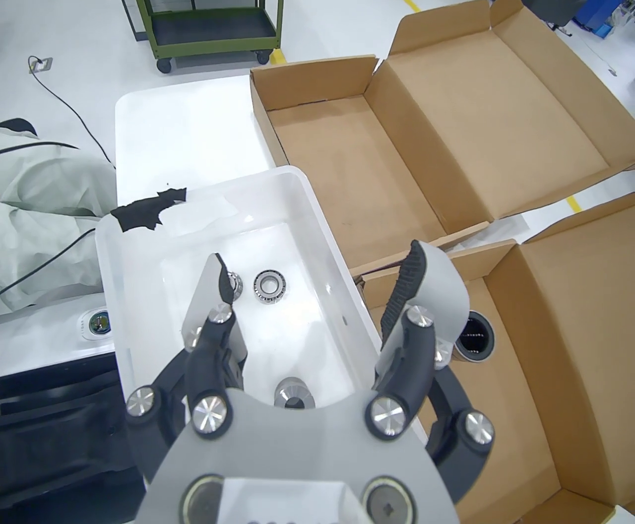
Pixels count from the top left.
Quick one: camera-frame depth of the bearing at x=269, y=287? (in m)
0.285
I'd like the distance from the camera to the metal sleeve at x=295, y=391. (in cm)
21.2
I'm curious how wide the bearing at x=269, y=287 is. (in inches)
1.5
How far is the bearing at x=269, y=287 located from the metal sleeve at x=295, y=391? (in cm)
11.8
